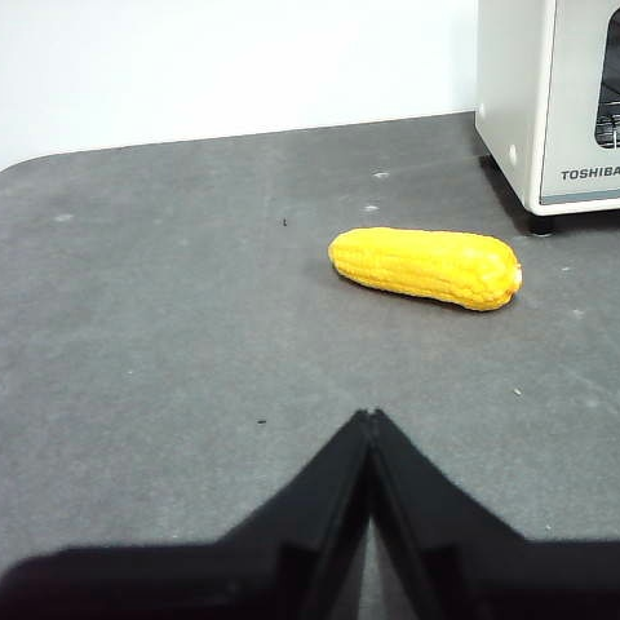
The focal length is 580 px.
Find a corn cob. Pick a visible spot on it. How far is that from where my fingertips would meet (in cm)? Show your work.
Where the fingertips would meet: at (373, 451), depth ≈ 12.3 cm
Corn cob: at (425, 268), depth ≈ 35.7 cm
Ahead = object depth − fingertip depth = 35.7 − 12.3 = 23.4 cm
Right of the fingertips ≈ 3.4 cm
Down from the fingertips ≈ -5.6 cm
Distance = √(ahead² + right² + down²) = √(23.4² + 3.4² + (-5.6)²) = 24.3 cm
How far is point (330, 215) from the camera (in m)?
0.504
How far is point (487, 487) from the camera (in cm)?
25.4
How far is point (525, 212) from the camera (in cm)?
47.6
